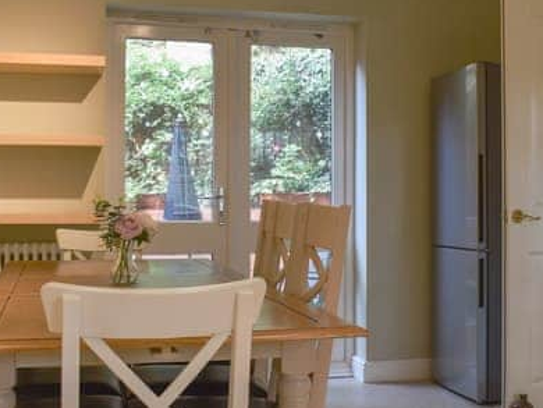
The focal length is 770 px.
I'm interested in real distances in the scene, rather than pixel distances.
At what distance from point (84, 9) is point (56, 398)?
256cm

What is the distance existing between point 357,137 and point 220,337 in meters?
3.30

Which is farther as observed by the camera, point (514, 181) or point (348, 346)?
point (348, 346)

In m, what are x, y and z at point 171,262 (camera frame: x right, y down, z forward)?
(-0.43, 0.25, 3.38)

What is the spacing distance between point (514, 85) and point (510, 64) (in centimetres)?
10

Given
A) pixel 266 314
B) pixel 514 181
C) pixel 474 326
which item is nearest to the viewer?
pixel 266 314

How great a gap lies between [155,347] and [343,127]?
10.4 feet

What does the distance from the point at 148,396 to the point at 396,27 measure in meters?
3.52

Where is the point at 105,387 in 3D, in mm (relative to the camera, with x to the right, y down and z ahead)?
(-535, 591, 2539)

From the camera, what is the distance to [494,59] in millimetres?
4776

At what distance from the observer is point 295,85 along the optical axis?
468cm

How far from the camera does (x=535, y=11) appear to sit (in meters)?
3.51

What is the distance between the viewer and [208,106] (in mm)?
4546

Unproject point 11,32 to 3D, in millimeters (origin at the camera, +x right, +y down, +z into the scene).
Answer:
(-1385, -915, 4144)

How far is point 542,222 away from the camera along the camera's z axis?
3.53 meters

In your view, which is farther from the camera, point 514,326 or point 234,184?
point 234,184

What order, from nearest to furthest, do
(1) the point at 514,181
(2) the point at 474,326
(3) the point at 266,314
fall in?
(3) the point at 266,314, (1) the point at 514,181, (2) the point at 474,326

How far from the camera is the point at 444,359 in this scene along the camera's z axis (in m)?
4.40

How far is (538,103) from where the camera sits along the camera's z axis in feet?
11.6

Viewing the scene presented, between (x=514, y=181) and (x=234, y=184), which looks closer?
(x=514, y=181)

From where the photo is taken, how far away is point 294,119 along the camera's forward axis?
468 centimetres

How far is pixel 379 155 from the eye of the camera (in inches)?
180

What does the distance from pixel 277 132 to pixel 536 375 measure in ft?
6.63
